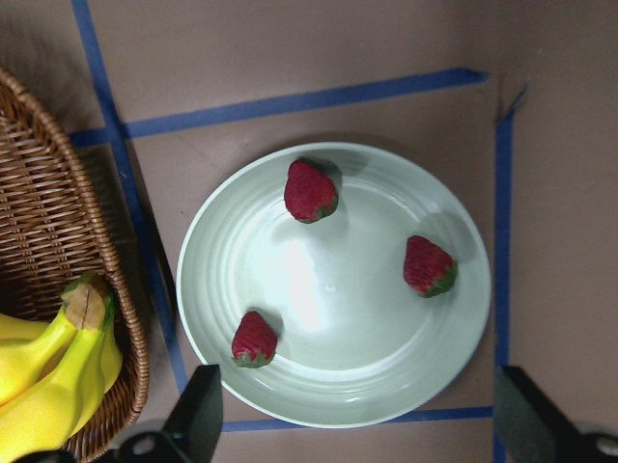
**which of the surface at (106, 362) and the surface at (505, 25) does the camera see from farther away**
the surface at (106, 362)

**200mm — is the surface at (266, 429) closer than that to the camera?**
no

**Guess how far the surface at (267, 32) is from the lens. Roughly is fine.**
approximately 256mm

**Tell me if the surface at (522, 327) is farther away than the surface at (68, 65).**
yes

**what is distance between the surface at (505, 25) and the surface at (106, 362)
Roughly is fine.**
approximately 309mm

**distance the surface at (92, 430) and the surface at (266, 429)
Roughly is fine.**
approximately 128mm

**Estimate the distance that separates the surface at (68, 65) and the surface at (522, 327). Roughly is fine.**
approximately 338mm

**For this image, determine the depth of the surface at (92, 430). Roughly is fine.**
approximately 326mm

